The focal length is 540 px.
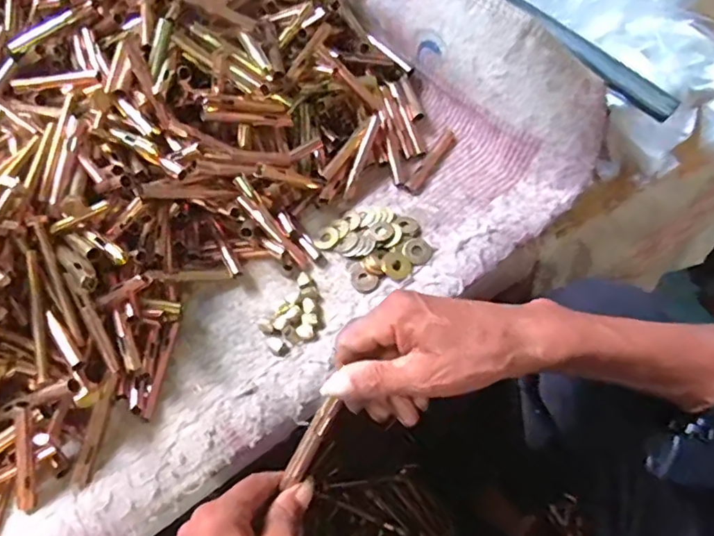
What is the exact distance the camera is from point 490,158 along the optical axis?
1.800ft

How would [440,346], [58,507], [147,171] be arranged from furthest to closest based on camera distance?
[147,171] → [58,507] → [440,346]

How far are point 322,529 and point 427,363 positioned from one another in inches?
20.33

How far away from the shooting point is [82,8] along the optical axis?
19.14 inches

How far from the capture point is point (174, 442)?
40.4 cm

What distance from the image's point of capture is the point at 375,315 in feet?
1.154

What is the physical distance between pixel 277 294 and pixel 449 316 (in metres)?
0.187

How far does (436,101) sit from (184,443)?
42.1cm

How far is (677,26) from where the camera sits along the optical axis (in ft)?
1.873

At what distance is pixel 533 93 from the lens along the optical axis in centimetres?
49.4

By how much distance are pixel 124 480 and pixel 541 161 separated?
1.478 feet

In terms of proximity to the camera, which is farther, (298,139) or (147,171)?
(298,139)

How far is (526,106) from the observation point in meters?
0.498

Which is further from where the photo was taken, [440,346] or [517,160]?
[517,160]

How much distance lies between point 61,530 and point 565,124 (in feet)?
1.737

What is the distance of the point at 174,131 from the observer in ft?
1.534

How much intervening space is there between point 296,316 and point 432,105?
0.284 meters

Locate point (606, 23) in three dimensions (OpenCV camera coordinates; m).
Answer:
(0.267, -0.262, 0.598)

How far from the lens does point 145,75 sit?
46.0 centimetres

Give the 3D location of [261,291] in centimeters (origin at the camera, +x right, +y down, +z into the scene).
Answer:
(-8.7, 2.2, 48.1)

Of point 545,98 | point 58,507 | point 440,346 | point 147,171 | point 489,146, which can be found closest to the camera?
point 440,346

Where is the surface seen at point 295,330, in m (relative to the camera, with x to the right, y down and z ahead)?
(-0.052, 0.053, 0.447)

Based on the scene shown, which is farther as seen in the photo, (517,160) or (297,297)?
(517,160)
